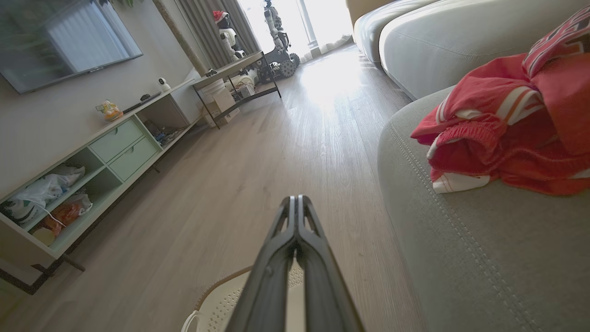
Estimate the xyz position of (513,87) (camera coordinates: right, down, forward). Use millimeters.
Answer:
(181, -66, 184)

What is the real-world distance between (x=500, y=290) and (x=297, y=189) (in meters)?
0.808

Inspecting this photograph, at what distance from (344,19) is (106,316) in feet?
12.983

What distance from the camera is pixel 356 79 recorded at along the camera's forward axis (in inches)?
72.52

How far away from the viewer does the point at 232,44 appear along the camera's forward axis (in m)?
3.143

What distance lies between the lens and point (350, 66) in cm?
222.2

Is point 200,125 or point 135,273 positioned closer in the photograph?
point 135,273

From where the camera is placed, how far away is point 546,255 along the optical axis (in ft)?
0.560

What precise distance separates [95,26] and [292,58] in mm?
2207

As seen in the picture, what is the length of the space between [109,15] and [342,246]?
2.819m

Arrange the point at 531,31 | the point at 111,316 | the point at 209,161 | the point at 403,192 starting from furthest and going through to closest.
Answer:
the point at 209,161, the point at 111,316, the point at 531,31, the point at 403,192

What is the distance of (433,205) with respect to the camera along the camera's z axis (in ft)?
0.891

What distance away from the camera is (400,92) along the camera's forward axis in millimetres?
1312

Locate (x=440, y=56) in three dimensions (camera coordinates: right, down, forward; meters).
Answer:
(0.442, -0.332, 0.683)

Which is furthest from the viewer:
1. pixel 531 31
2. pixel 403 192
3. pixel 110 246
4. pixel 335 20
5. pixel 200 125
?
pixel 335 20

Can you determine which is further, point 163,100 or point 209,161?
point 163,100

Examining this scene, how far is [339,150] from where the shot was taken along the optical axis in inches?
42.84

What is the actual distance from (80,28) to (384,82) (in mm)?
2403

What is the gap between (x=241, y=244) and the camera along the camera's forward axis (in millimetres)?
837

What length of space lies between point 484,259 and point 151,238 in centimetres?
132.2

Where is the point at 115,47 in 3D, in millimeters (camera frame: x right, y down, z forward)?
(-1618, -1073, 2016)

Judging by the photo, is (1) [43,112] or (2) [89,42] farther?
(2) [89,42]

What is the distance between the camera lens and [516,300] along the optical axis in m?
0.168
